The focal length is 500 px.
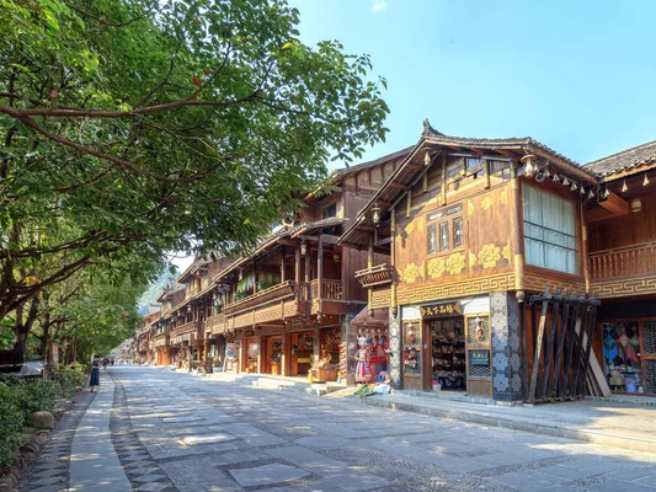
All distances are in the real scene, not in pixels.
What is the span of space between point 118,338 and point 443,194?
129 ft

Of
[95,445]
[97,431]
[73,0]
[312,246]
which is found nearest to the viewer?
[73,0]

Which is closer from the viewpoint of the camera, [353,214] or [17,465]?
[17,465]

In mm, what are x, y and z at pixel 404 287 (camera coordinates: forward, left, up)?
(16461, -2527, -1364)

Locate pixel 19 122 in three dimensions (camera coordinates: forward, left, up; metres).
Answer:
(4.37, 2.68, 1.07)

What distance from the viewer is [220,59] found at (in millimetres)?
6104

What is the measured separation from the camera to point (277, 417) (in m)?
12.3

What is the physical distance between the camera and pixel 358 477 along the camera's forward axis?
20.8 feet

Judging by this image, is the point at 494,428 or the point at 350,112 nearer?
the point at 350,112

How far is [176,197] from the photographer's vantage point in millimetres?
6713

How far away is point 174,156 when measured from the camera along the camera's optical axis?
6851 millimetres

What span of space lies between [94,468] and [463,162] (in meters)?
12.0

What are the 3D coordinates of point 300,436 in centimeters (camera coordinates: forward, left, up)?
(955, 52, -364)

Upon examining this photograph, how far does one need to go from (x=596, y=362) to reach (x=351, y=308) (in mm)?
9616

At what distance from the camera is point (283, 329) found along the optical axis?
2748 cm

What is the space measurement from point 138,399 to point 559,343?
1475cm

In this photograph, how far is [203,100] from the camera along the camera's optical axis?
20.5ft

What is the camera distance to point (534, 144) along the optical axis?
1220 cm

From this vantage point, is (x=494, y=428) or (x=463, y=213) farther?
(x=463, y=213)

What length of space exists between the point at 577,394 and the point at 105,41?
14131 millimetres

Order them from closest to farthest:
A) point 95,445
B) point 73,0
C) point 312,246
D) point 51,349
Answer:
point 73,0 → point 95,445 → point 51,349 → point 312,246

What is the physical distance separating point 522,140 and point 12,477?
39.3 ft

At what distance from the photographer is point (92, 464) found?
287 inches
